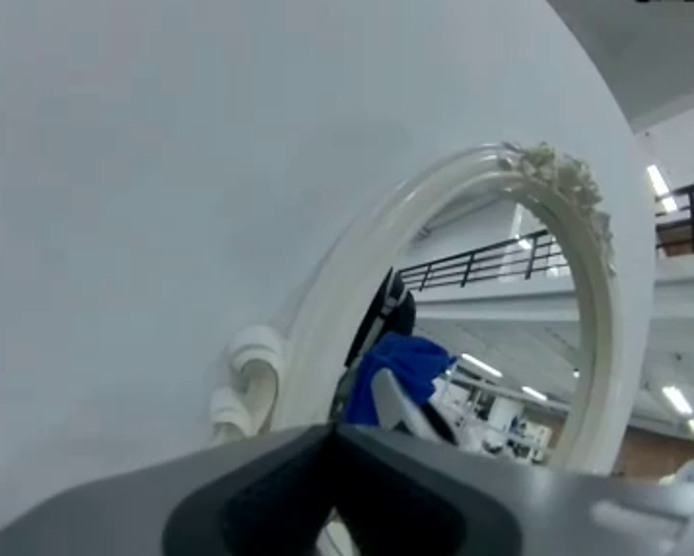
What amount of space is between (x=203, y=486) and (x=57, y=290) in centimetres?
27.5

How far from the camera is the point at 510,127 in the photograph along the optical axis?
39.8 cm

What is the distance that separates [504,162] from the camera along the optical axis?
1.106ft

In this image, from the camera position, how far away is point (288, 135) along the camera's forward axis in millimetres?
284

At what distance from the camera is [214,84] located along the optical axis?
0.865 feet

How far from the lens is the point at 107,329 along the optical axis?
0.707ft

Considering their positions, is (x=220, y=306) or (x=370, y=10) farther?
(x=370, y=10)

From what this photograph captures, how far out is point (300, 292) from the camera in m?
0.277

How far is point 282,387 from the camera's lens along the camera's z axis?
0.232 meters

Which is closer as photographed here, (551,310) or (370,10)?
(370,10)

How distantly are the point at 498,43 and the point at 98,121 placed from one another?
0.650 m

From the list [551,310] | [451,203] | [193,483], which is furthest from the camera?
[551,310]

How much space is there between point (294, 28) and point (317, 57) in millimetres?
58

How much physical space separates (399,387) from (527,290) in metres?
3.464

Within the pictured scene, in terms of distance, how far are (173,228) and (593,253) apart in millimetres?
583

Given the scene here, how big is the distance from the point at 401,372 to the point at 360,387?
0.046 meters

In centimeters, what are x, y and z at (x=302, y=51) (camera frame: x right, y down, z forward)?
(-5.0, -27.4, 29.9)

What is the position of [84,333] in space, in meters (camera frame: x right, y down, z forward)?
(-0.238, 0.051, 0.207)

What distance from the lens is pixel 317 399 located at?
0.241 meters

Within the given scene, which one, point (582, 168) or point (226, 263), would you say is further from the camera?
point (582, 168)

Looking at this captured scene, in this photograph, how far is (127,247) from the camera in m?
0.227

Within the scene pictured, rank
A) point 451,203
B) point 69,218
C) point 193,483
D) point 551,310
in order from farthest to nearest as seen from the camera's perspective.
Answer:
1. point 551,310
2. point 451,203
3. point 69,218
4. point 193,483

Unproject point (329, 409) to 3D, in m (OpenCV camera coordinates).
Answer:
(-0.015, 0.117, 0.247)
